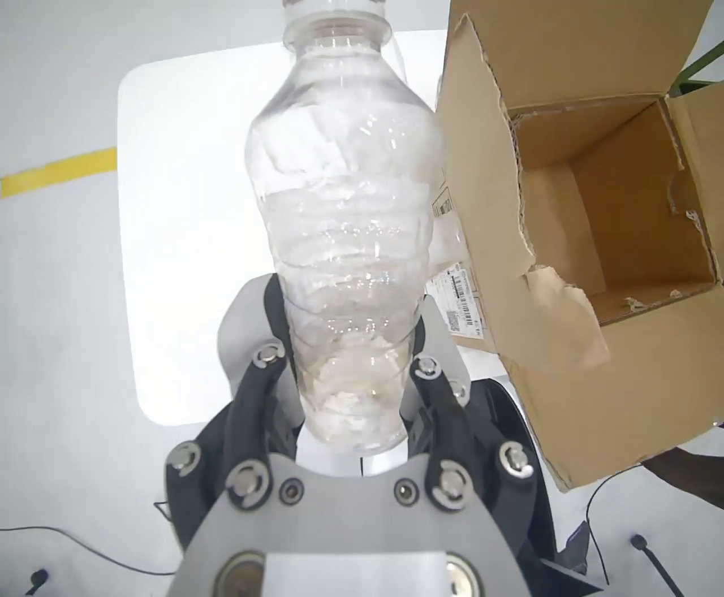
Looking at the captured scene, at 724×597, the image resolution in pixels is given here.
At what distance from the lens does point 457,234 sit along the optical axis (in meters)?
0.26

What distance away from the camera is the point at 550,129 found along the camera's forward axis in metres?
0.32

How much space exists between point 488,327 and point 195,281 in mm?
395

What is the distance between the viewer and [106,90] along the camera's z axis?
100.6cm

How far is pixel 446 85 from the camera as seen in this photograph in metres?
0.20

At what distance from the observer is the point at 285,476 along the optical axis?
0.06m

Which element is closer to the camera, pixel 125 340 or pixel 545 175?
pixel 545 175

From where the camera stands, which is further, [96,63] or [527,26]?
[96,63]

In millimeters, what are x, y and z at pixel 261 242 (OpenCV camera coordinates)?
(-138, -88, 407)

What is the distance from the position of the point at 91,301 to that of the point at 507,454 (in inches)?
53.80

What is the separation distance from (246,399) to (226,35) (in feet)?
5.14

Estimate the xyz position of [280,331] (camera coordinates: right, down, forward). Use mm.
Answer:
(-28, 12, 104)

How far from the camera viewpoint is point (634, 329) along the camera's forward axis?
245mm

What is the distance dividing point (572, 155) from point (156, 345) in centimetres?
70.2

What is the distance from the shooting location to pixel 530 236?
1.372 ft

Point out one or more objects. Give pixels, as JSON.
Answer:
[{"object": "bottle", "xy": [345, 198]}]

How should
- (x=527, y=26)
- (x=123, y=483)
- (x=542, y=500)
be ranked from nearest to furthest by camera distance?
(x=527, y=26) → (x=542, y=500) → (x=123, y=483)

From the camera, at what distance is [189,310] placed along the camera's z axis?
39.7 cm
